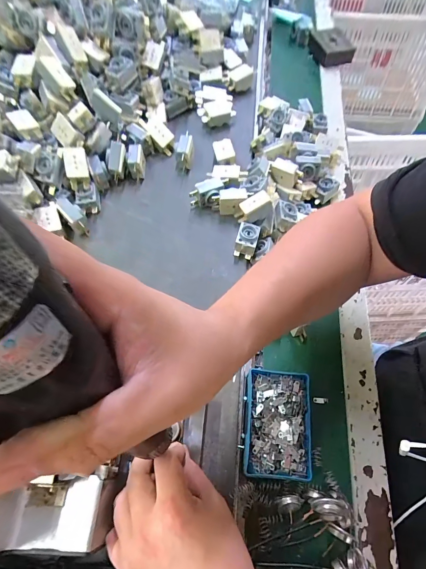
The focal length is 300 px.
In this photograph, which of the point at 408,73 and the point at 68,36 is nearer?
the point at 68,36

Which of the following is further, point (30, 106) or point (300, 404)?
point (30, 106)

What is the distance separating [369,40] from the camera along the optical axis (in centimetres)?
135.4

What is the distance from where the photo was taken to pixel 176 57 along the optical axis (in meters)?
0.582

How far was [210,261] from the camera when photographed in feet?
1.336

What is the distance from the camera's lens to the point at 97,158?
18.66 inches

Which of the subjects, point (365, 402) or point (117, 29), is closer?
point (365, 402)

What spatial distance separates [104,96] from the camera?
0.477m

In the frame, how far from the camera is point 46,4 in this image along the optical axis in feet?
1.653

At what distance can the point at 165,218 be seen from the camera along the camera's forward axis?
449 mm

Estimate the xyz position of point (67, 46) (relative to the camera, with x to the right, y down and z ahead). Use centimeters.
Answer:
(-19.0, -29.9, 49.9)

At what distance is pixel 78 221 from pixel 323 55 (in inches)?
23.73

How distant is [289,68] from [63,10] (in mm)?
393

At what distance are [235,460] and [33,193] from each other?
402mm

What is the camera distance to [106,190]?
1.567ft

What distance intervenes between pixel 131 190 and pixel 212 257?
6.56 inches

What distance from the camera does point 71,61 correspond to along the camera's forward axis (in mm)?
502

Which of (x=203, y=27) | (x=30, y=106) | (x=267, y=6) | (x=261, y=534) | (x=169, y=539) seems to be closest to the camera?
(x=169, y=539)

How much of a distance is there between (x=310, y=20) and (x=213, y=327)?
2.639ft

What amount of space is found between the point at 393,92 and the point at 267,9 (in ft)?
3.007

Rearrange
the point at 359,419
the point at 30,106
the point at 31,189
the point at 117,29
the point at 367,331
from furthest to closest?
the point at 117,29
the point at 30,106
the point at 31,189
the point at 367,331
the point at 359,419

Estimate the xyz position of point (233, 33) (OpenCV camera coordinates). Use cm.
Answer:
(4.1, -41.4, 63.7)

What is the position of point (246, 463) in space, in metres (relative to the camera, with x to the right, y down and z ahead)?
(0.035, 0.187, 0.275)
